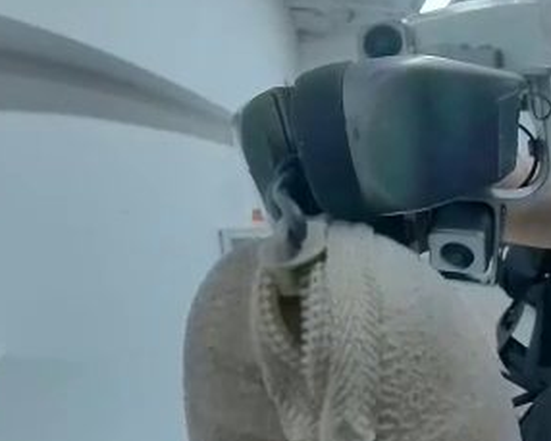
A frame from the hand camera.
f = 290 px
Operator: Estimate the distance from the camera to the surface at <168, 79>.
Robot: about 1.32 m
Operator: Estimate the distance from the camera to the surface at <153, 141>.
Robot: about 1.50 m
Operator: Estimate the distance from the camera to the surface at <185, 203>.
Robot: about 1.80 m
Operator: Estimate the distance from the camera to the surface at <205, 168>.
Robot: about 2.06 m
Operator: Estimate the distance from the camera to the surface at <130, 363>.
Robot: about 1.14 m
